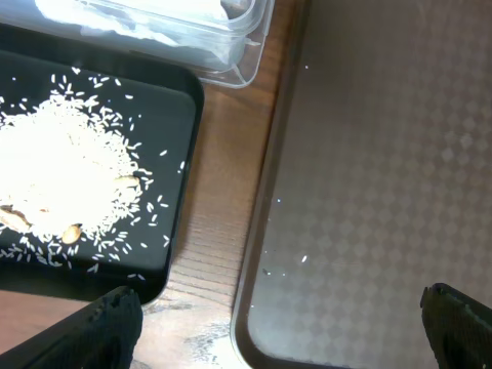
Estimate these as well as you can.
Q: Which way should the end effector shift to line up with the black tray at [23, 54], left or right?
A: Left
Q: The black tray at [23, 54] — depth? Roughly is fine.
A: Approx. 11 inches
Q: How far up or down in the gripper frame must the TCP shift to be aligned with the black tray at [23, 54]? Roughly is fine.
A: Up 2 inches
